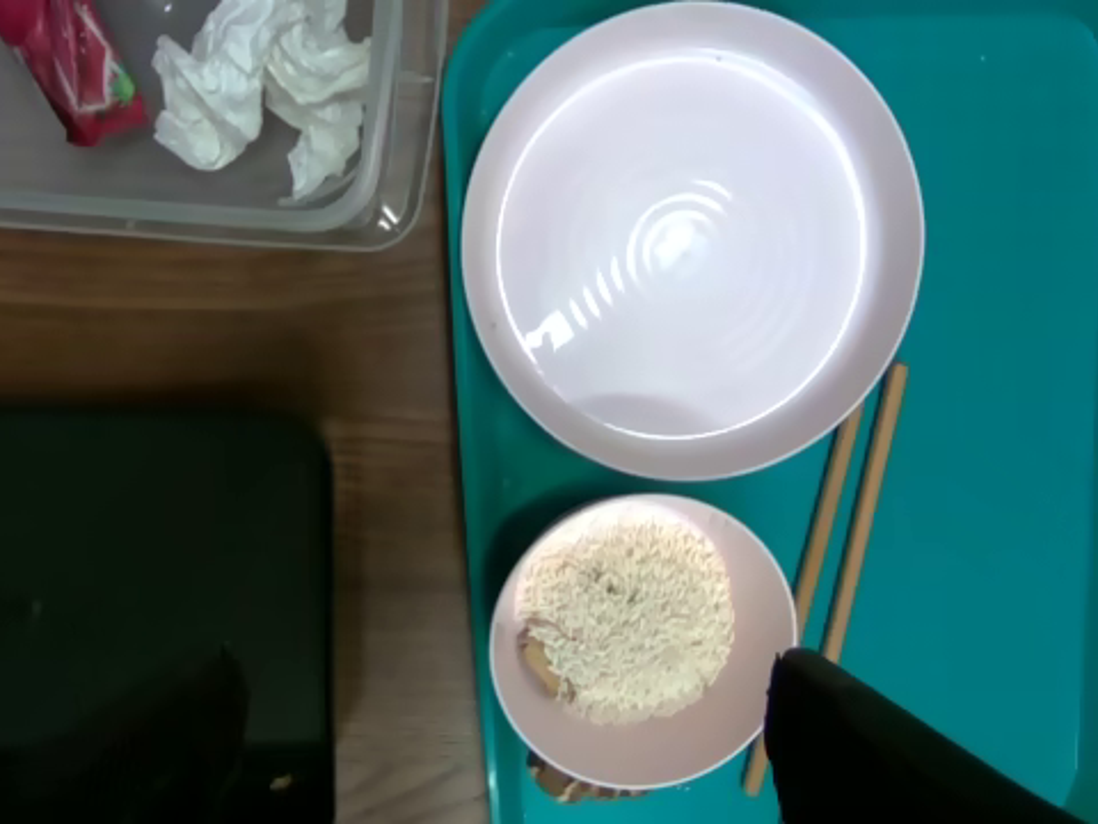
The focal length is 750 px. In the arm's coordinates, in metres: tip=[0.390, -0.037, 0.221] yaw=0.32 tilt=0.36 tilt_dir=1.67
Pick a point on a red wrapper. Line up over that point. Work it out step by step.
Red wrapper: at (67, 42)
Spot straight below the gripper: (464, 442)
Gap right in the image ≈ -0.140 m
Gap up in the image ≈ 0.144 m
Image right, in the arm's axes = (cos(yaw), sin(yaw)) = (cos(0.32), sin(0.32)) = (0.949, 0.315)
Image up, in the arm's axes = (-sin(yaw), cos(yaw)) = (-0.315, 0.949)
Move = gap right · image right + gap up · image up = -0.140 · (0.949, 0.315) + 0.144 · (-0.315, 0.949) = (-0.178, 0.093) m
Goal = tip + move = (0.390, -0.037) + (-0.178, 0.093) = (0.212, 0.056) m
Length of the move = √((-0.178)² + 0.093²) = 0.201 m
Already lined up (within 0.02 m)? 0.201 ≥ 0.02, so no
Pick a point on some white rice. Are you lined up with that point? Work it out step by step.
White rice: at (627, 587)
Spot straight below the gripper: (464, 442)
Gap right in the image ≈ 0.068 m
Gap up in the image ≈ -0.062 m
Image right, in the arm's axes = (cos(yaw), sin(yaw)) = (cos(0.32), sin(0.32)) = (0.949, 0.315)
Image up, in the arm's axes = (-sin(yaw), cos(yaw)) = (-0.315, 0.949)
Move = gap right · image right + gap up · image up = 0.068 · (0.949, 0.315) + (-0.062) · (-0.315, 0.949) = (0.084, -0.037) m
Goal = tip + move = (0.390, -0.037) + (0.084, -0.037) = (0.474, -0.074) m
Length of the move = √(0.084² + (-0.037)²) = 0.092 m
Lined up (within 0.02 m)? 0.092 ≥ 0.02, so no
